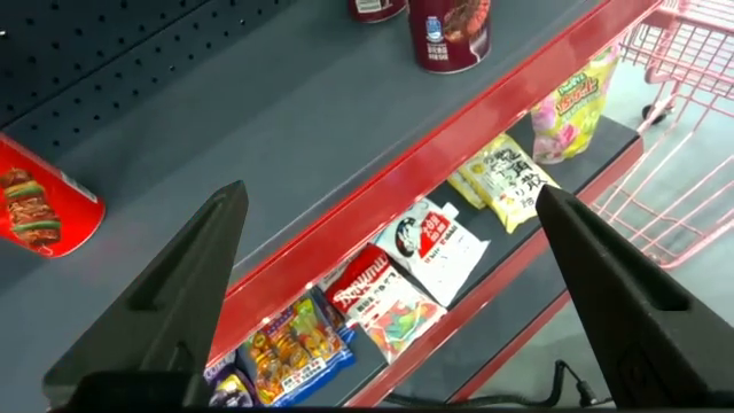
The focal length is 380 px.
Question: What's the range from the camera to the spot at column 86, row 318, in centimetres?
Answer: 28 cm

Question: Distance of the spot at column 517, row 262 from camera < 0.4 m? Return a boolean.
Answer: false

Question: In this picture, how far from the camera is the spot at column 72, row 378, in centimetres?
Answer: 6 cm

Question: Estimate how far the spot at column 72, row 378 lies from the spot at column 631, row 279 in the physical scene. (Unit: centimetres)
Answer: 11 cm

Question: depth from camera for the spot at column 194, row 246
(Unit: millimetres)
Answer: 94 mm

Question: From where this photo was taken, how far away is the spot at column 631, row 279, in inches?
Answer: 3 in

